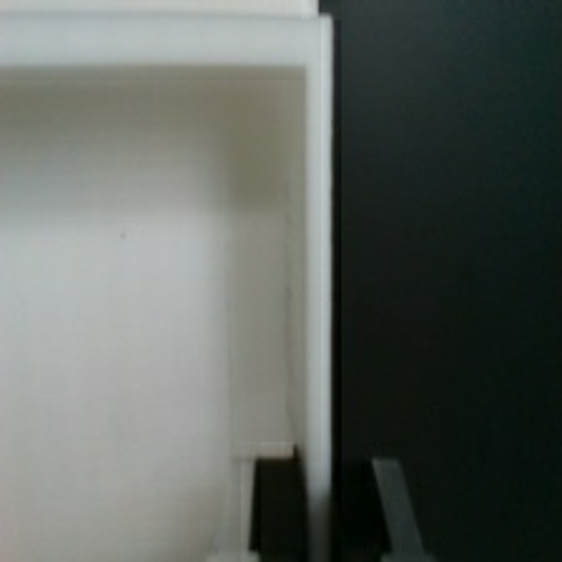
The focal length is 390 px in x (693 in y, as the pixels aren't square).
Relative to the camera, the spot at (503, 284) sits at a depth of 20.8 centimetres.
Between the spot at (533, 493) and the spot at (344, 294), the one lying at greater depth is the spot at (533, 493).
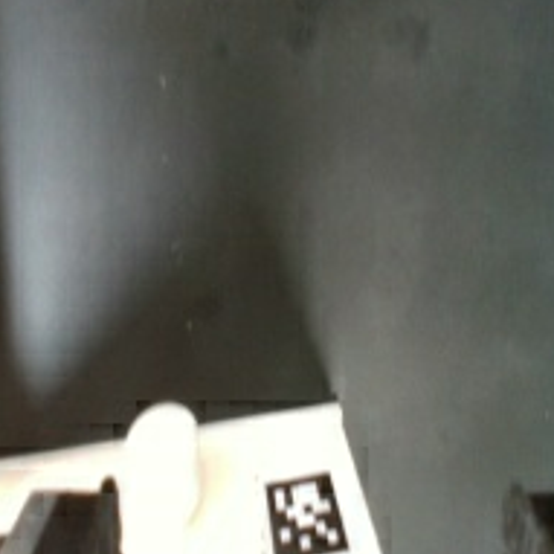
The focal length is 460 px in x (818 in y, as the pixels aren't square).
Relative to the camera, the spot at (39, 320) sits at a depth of 13.8 centimetres.
